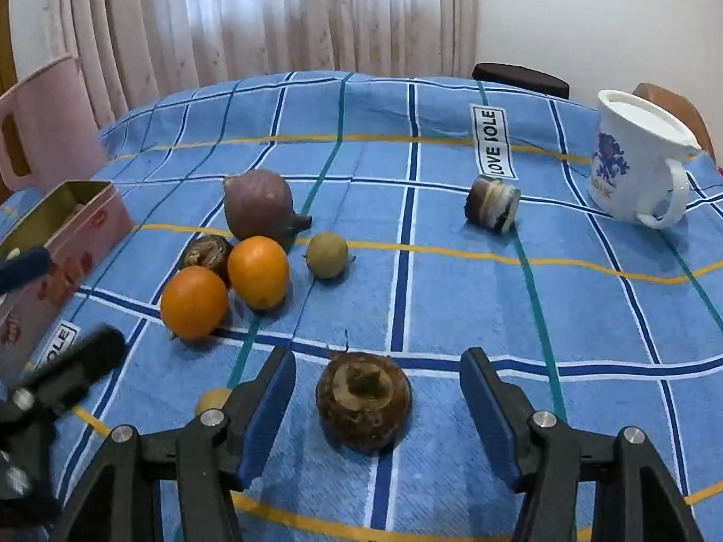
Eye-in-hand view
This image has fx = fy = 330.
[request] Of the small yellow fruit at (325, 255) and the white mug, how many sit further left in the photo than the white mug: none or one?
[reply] one
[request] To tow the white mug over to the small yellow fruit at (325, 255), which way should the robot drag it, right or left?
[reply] left
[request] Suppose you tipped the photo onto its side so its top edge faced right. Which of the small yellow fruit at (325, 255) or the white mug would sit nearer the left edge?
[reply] the small yellow fruit
